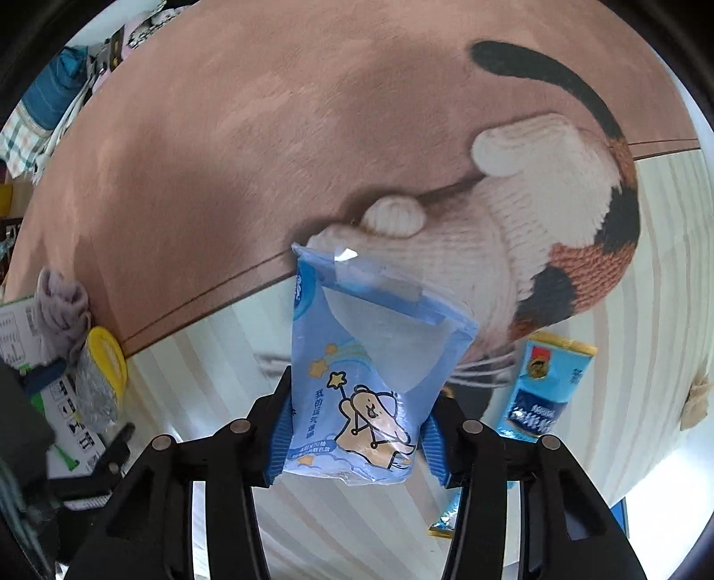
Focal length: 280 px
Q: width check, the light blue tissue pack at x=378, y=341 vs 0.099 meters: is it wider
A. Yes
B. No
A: B.
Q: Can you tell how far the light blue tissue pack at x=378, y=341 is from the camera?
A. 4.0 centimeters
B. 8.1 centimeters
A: B.
